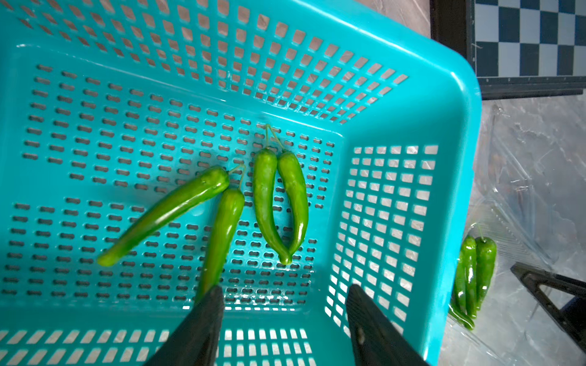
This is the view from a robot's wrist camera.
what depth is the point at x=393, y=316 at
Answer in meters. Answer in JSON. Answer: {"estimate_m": 0.16}
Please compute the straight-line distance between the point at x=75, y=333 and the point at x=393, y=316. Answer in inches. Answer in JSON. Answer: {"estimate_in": 10}
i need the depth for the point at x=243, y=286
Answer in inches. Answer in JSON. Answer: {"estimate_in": 8}
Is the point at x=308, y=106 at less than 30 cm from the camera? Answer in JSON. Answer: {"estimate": true}
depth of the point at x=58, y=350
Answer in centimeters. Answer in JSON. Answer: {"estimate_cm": 15}
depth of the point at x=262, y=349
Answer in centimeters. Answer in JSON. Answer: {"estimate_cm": 18}
